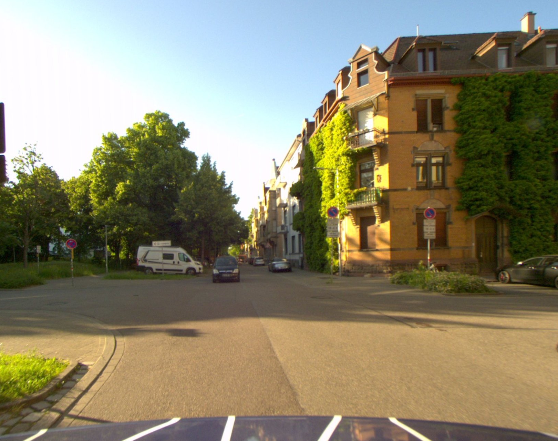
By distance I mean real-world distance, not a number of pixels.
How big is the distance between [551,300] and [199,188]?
24814mm

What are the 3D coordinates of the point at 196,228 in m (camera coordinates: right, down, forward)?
(-7.93, 0.77, 28.93)

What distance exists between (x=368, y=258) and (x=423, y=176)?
27.2 ft

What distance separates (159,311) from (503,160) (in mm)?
20609

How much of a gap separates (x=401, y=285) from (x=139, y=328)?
12.9 m

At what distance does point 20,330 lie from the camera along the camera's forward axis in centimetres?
644

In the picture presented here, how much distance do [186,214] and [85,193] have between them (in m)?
13.9

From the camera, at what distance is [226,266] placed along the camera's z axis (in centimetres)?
1846

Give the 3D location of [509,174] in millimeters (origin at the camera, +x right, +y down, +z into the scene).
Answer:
(13460, -2578, 21581)

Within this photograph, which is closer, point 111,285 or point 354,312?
point 354,312

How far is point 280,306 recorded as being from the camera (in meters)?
10.1

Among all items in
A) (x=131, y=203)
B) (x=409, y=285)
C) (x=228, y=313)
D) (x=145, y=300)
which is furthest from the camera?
(x=131, y=203)

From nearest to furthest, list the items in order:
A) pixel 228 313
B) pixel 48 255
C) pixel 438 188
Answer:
pixel 228 313 → pixel 438 188 → pixel 48 255

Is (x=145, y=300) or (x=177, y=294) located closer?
(x=145, y=300)

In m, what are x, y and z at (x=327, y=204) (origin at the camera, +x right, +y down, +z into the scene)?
(3.23, -1.05, 23.69)

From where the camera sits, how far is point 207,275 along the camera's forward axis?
26.9 metres

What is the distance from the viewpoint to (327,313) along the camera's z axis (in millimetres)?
8749

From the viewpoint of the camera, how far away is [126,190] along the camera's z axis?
2880 centimetres

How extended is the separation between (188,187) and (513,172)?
23.2 metres

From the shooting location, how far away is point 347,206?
67.5 ft

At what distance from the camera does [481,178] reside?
64.3 feet

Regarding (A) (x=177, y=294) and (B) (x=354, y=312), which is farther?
(A) (x=177, y=294)

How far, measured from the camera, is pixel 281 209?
51.1 m
